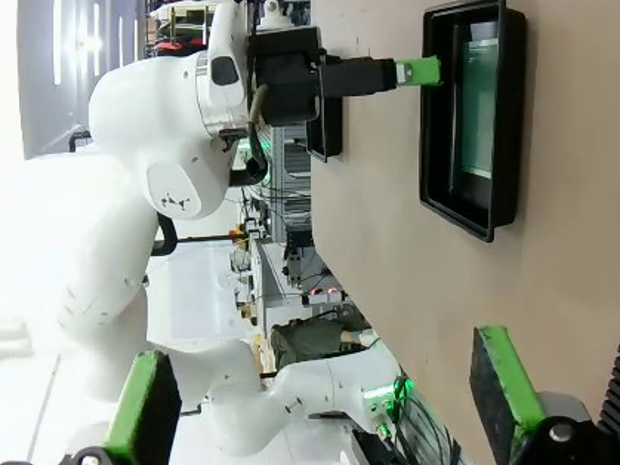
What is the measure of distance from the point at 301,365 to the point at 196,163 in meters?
0.698

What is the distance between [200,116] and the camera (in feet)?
1.534

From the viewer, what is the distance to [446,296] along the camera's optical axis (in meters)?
0.553

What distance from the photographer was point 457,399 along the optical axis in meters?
0.533

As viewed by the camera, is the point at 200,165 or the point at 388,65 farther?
the point at 200,165

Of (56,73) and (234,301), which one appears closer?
(234,301)

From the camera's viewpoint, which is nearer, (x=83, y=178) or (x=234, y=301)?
(x=234, y=301)

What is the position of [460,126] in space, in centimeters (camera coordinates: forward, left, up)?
(48.5, -14.2, 10.0)

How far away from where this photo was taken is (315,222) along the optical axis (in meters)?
1.122

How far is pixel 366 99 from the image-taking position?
2.441 feet

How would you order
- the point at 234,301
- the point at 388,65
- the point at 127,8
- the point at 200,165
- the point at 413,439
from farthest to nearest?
the point at 127,8 → the point at 234,301 → the point at 413,439 → the point at 200,165 → the point at 388,65

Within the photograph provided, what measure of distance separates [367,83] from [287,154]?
225.5 cm

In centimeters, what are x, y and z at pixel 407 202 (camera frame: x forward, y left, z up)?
(63.2, -11.7, 3.6)

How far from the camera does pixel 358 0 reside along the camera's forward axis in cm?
73.4

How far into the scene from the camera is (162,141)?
477 mm

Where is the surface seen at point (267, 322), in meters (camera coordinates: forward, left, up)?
(2.875, 0.235, -0.486)

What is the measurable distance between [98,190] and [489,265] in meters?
4.228

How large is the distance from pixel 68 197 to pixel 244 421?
3.695 m

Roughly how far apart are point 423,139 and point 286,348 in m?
2.661

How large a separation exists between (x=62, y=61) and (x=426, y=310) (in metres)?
5.329

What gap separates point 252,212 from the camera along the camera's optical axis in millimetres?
3066

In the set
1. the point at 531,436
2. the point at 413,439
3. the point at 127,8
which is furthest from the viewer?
the point at 127,8

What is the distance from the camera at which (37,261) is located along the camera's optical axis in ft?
13.736
